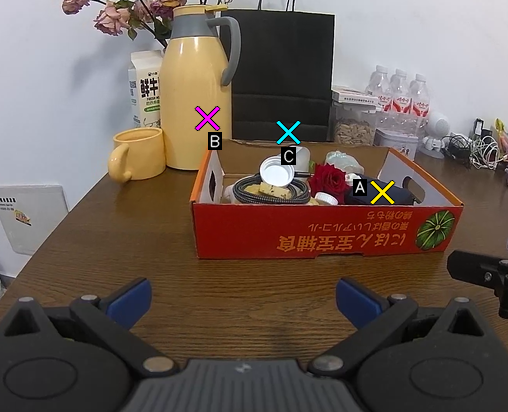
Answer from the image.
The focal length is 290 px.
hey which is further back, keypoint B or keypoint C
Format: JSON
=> {"answer": "keypoint C"}
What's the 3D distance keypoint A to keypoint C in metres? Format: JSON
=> {"answer_m": 0.350}
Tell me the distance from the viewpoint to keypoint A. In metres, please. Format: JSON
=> {"answer_m": 0.343}
